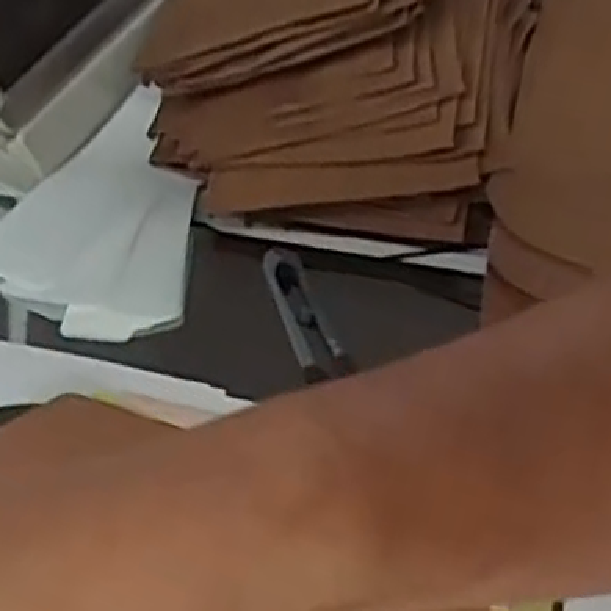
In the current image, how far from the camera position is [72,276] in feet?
1.718

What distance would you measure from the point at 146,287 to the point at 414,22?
0.185m

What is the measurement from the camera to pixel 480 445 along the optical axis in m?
0.233

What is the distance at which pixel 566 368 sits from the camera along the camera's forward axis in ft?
0.867

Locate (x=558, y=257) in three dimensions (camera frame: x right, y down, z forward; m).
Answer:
(0.127, -0.024, 0.522)

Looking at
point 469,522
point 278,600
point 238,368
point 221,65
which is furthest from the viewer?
point 221,65

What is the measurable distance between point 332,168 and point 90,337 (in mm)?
147

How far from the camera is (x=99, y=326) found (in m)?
0.508

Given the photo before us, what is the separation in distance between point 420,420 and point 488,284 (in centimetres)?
28.8

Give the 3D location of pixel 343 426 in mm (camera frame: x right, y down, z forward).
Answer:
(8, 25, 216)

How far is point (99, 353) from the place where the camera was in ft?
1.635

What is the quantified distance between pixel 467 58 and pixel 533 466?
12.64 inches

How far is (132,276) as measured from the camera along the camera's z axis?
1.709 feet

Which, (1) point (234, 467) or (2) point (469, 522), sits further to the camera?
(2) point (469, 522)

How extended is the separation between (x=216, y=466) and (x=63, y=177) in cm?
39.2

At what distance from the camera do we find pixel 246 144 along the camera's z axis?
54.3cm

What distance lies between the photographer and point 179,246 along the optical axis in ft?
1.757

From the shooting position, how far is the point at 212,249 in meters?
0.549

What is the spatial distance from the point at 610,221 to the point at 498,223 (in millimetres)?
79

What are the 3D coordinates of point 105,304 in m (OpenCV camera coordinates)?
(-0.098, 0.000, 0.512)

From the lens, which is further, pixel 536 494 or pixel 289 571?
pixel 536 494

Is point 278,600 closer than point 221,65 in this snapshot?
Yes

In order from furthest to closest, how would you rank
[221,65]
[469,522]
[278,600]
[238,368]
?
[221,65]
[238,368]
[469,522]
[278,600]
